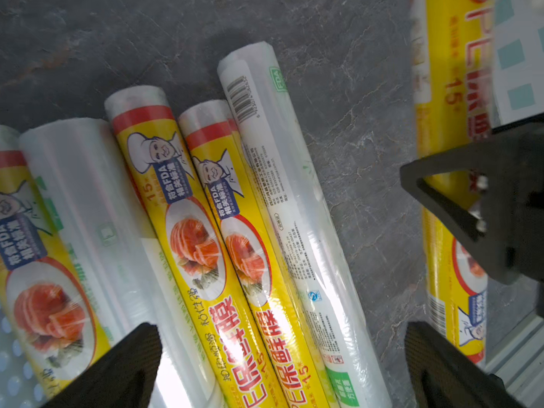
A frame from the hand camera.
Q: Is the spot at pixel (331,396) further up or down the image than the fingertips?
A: Down
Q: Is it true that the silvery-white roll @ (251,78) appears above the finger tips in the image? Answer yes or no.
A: Yes
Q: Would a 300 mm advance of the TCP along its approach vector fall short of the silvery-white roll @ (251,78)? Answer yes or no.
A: No
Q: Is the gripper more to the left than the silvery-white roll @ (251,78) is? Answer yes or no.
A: No
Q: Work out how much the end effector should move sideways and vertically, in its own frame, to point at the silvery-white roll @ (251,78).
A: Left: 19 mm, up: 75 mm
